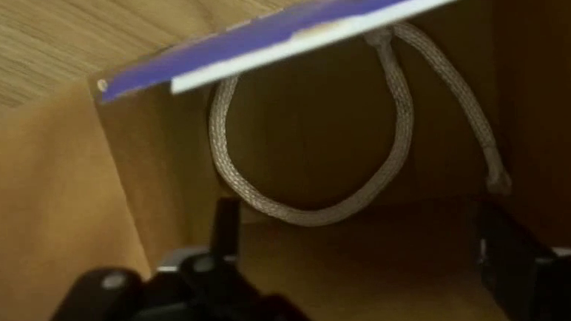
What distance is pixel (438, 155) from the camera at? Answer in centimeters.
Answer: 46.0 centimetres
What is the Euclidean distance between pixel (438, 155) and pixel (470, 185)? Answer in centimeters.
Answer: 3.8 centimetres
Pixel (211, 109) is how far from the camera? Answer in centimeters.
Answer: 44.0 centimetres
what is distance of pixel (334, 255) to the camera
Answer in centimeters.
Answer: 40.3 centimetres
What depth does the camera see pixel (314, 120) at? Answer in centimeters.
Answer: 44.9 centimetres
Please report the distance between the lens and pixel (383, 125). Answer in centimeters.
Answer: 45.1 centimetres
